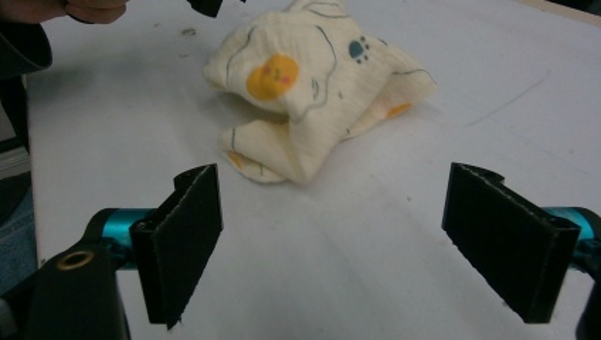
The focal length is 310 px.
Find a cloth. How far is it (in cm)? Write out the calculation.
Position in the image: (313, 71)
Edge pixels: (258, 19), (344, 138)
Apparent size = sqrt((344 - 258)**2 + (138 - 19)**2) = 147 px
Actual size ~ 9.7 cm
Depth = focal length * actual size / apparent size = 310 * 9.7 / 147 = 20.5 cm
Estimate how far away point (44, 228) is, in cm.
19.0
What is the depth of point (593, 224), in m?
0.065
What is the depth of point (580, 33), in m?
0.298
